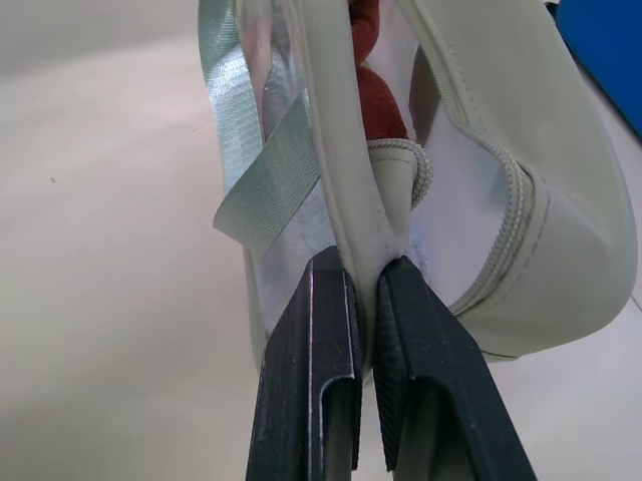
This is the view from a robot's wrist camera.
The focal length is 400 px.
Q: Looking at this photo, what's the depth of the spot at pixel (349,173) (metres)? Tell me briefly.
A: The depth is 0.077 m.
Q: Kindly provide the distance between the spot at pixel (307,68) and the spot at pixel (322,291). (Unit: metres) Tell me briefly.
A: The distance is about 0.045 m.
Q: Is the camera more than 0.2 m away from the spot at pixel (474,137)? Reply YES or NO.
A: NO.
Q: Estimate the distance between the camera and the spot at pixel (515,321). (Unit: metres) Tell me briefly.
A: Estimated at 0.092 m.
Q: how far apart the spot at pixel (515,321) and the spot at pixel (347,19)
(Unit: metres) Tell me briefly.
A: I get 0.076 m.
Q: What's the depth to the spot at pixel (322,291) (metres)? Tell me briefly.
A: About 0.071 m from the camera.
